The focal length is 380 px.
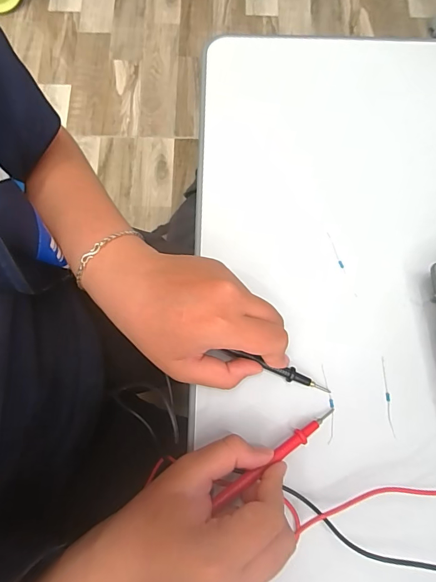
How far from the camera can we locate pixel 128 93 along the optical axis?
3.462 feet

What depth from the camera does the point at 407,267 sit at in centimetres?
30.2

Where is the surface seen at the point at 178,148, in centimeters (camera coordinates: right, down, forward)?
(-10.7, -38.6, 102.4)

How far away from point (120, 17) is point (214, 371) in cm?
125.9

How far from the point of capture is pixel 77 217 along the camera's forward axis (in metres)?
0.276

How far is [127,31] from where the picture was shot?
1104 mm

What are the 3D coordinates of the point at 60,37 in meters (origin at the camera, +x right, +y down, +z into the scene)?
(-0.459, -0.742, 1.101)

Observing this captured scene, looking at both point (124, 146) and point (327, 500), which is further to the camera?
point (124, 146)

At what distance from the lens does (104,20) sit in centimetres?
112.8

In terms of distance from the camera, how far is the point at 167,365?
249 mm

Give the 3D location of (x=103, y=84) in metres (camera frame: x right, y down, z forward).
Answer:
(-0.324, -0.586, 1.068)

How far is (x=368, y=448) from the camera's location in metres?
0.270

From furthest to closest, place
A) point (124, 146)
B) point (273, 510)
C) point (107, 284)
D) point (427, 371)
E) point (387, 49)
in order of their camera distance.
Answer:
point (124, 146)
point (387, 49)
point (427, 371)
point (107, 284)
point (273, 510)

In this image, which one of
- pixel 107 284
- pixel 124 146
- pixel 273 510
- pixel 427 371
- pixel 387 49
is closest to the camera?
pixel 273 510

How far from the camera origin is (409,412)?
0.277 m

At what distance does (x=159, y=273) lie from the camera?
0.803ft

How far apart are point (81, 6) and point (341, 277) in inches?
50.16

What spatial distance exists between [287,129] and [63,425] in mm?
321

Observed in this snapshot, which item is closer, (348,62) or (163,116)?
(348,62)

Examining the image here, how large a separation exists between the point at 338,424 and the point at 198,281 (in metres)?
0.148

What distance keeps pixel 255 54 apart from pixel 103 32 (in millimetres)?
1003

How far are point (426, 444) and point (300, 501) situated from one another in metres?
0.100

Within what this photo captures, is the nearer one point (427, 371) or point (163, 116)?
point (427, 371)
